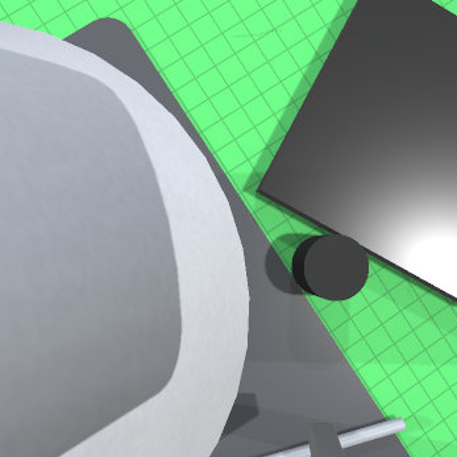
Q: in the end effector's frame, how should the end effector translate to align with the cap? Measure in cm. Reply in plain English.

4.3 cm to the right and 4.0 cm up, roughly.

how much the gripper must go left-right, up-down and front-back for touching the tile? Measure in cm. Reply in plain English.

Head 7.6 cm to the right, 7.3 cm up and 5.3 cm forward.

Give me the fingertip distance to the point at 357,283. Measure in cm. Reply in plain English.

The point at 357,283 is 6.7 cm away.

